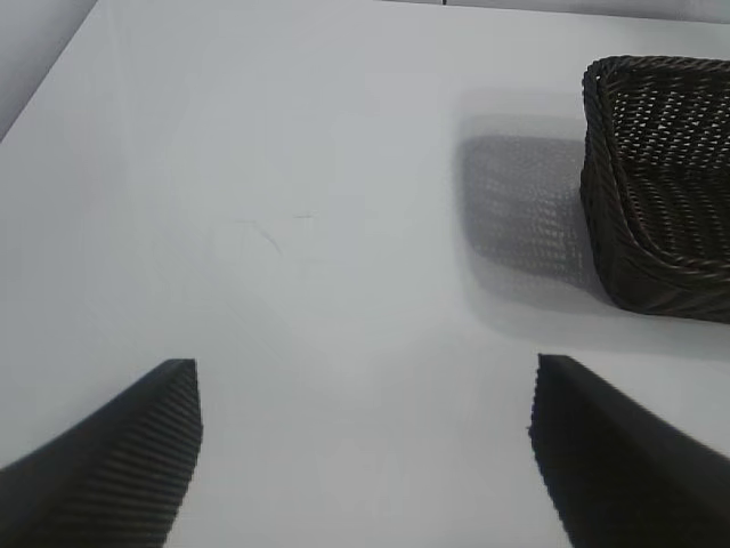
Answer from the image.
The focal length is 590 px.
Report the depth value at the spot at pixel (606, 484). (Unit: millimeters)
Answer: 94 mm
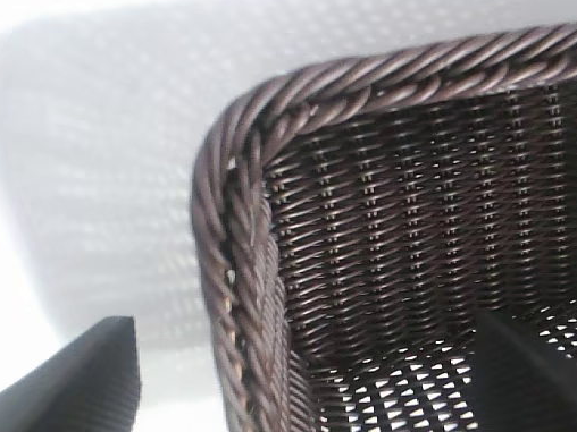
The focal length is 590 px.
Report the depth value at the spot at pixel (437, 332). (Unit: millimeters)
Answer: 313 mm
